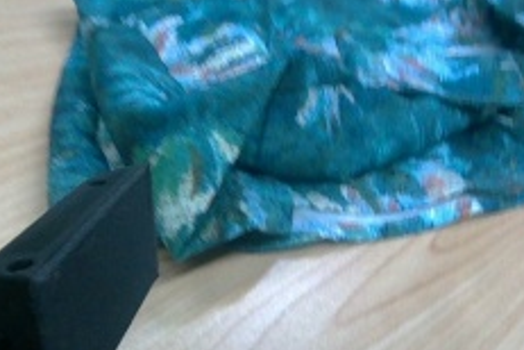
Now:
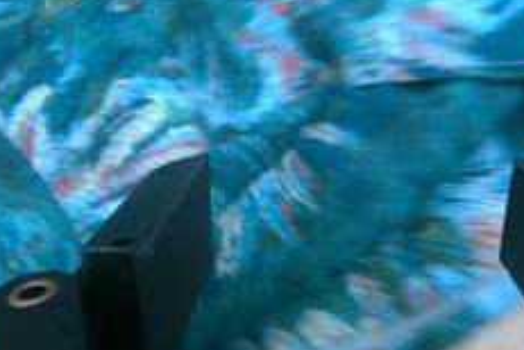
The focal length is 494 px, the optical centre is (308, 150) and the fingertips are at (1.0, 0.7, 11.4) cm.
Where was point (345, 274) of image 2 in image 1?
[341, 183]
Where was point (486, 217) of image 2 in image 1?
[438, 175]
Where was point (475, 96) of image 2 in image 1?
[439, 109]
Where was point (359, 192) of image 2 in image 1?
[361, 131]
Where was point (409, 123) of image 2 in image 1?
[398, 106]
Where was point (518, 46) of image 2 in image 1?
[468, 87]
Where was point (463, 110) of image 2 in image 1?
[432, 112]
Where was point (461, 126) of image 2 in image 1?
[429, 124]
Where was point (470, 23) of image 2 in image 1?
[440, 72]
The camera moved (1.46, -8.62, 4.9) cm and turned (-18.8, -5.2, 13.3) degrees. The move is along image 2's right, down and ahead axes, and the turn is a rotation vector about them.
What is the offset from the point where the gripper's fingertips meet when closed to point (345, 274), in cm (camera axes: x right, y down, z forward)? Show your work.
In image 1: (341, 183)
Lens distortion: small
With the camera's turn undone = (341, 183) rotated by (18.8, 5.2, -13.3) degrees = (376, 4)
Disparity in y = 4 - 274 = -270 px
Pixels from centre = 4 - 150 = -146 px
Depth = (focal length × move down - pixels from centre × move ahead) / disparity = (494 × (-8.62) - (-146) × 4.9) / (-270) = (-4258.28 - (-715.4)) / (-270) = -3542.88 / (-270) = 13.1 cm
Right of the camera = (x - centre x) × depth / focal length = (345 - 308) × 13.1 / 494 = 1.0 cm
Down from the camera = (y - centre y) × depth / focal length = (274 - 150) × 13.1 / 494 = 3.3 cm
From the fingertips = (right, down, depth) - fingertips = (1.0, 3.3, 13.1) - (1.0, 0.7, 11.4) = (0.0, 2.6, 1.7) cm
Would the fingertips close on that exact spot? no
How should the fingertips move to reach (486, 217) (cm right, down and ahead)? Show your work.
In image 1: (438, 175)
Lens distortion: small
With the camera's turn undone = (438, 175) rotated by (18.8, 5.2, -13.3) degrees = (478, -31)
Disparity in y = -31 - 217 = -248 px
Pixels from centre = -31 - 150 = -181 px
Depth = (focal length × move down - pixels from centre × move ahead) / disparity = (494 × (-8.62) - (-181) × 4.9) / (-248) = (-4258.28 - (-886.9)) / (-248) = -3371.38 / (-248) = 13.6 cm
Right of the camera = (x - centre x) × depth / focal length = (486 - 308) × 13.6 / 494 = 4.9 cm
Down from the camera = (y - centre y) × depth / focal length = (217 - 150) × 13.6 / 494 = 1.8 cm
From the fingertips = (right, down, depth) - fingertips = (4.9, 1.8, 13.6) - (1.0, 0.7, 11.4) = (3.9, 1.1, 2.2) cm
Would the fingertips close on that exact spot? no
